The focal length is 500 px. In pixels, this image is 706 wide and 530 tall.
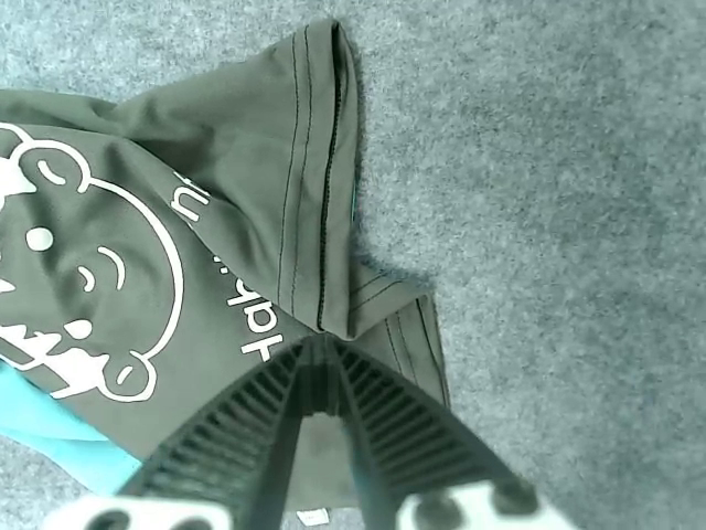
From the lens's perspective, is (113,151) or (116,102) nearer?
(113,151)

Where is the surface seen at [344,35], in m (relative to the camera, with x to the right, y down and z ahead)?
(-0.003, -0.103, 0.225)

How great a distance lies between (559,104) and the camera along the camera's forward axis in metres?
0.231

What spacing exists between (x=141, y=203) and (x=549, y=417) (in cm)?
22.2

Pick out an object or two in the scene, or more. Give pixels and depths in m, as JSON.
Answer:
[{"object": "teal shirt", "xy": [33, 424], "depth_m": 0.238}]

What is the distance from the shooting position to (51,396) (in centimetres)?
23.7

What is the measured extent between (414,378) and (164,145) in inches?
6.33

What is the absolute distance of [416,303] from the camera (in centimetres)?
24.3

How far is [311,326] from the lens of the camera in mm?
219

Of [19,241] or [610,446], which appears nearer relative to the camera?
[19,241]

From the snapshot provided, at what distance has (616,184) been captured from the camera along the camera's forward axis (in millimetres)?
234

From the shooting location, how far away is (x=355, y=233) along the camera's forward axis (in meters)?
0.245

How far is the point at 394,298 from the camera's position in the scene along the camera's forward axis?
0.763ft

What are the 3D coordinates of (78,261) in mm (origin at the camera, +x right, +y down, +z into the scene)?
(-116, -2, 214)

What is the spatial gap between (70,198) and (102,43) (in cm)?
8.3

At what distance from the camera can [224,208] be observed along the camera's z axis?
220 millimetres

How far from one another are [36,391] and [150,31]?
7.02 inches

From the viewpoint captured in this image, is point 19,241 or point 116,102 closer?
point 19,241
